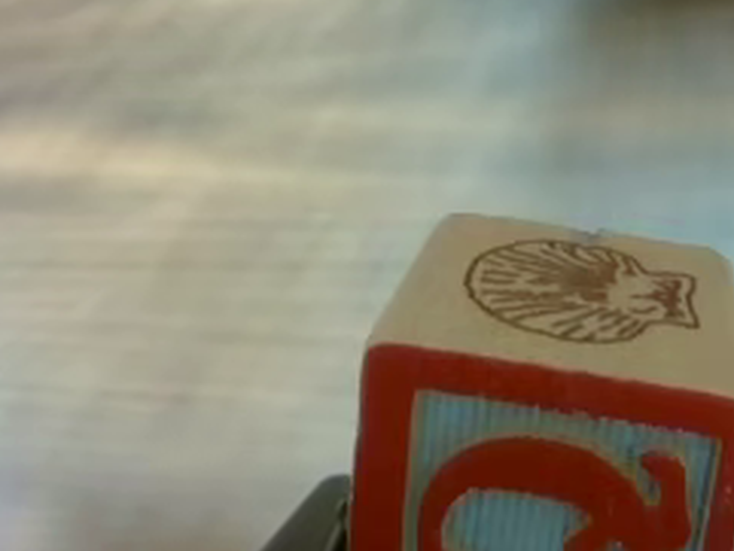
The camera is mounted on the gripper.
### is the camera less than 1.3 in away from the spot at (x=595, y=342)
Answer in JSON.
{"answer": false}

### Work out how much farther the spot at (x=25, y=430) lies from the camera than the spot at (x=683, y=266) does. I need it in inches. Answer in JSON.
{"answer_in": 4.9}

### Of the two, the spot at (x=379, y=184) and the spot at (x=543, y=379), which is closest to the camera? Answer in JSON.
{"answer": "spot at (x=543, y=379)"}

### For the spot at (x=437, y=449) and the spot at (x=239, y=308), which is farther from the camera? Answer in JSON.
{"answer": "spot at (x=239, y=308)"}

### Can you measure the spot at (x=379, y=184) to the spot at (x=683, y=266) (inches)? Answer in JSON.
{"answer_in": 3.2}

